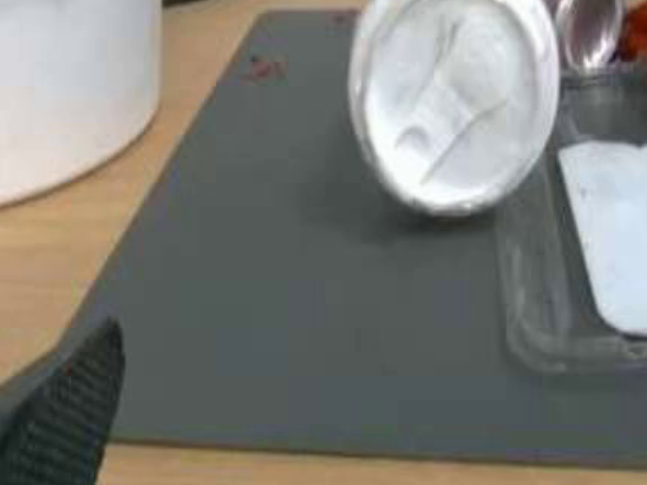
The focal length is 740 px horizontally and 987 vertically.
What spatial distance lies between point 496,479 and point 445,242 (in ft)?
0.36

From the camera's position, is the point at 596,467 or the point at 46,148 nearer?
the point at 596,467

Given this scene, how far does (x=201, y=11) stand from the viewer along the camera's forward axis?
0.61 meters

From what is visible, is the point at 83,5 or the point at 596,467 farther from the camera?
the point at 83,5

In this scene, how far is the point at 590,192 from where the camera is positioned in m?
0.33

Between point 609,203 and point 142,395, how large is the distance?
0.669 feet

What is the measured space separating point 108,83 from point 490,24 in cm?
20.1

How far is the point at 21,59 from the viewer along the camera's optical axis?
344 mm

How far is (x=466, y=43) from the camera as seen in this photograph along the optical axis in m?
0.29

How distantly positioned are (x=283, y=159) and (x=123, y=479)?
18.6cm

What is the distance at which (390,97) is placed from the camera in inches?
11.93

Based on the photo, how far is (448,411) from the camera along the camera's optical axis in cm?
24.0

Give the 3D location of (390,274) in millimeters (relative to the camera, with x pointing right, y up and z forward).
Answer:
(28, -10, 301)

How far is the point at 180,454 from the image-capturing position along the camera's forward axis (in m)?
0.24

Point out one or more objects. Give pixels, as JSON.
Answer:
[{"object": "clear plastic cup", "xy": [455, 80]}]

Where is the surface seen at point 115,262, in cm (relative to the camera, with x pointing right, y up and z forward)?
(-9.1, -0.7, 32.8)

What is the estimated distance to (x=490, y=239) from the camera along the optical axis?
1.025 ft
